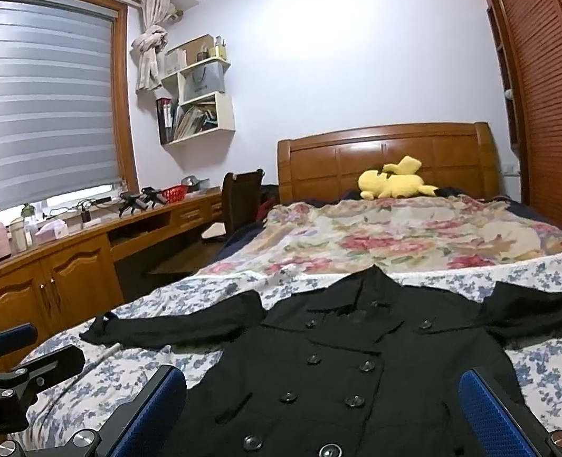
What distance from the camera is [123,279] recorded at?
1.36m

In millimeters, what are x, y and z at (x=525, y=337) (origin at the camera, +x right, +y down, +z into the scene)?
(337, 141, 332)

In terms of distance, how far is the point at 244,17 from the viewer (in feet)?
6.63

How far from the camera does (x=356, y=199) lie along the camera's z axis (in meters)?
1.71

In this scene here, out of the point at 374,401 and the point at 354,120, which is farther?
the point at 354,120

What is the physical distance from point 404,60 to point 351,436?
208.8 centimetres

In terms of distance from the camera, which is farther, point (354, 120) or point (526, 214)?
point (354, 120)

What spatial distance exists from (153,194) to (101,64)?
96.1 centimetres

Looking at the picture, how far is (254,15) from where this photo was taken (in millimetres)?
1999

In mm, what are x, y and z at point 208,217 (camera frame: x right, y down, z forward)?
(-456, -72, 1990)

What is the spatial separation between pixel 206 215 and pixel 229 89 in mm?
935

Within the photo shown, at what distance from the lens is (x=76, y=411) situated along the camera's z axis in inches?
13.80

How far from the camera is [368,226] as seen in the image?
137.2cm

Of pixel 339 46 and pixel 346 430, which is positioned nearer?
pixel 346 430

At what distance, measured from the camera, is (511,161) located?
5.258ft

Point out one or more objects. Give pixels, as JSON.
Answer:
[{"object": "wooden desk", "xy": [35, 276]}]

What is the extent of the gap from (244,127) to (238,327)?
6.153ft

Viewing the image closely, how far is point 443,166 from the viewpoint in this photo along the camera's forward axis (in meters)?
1.69
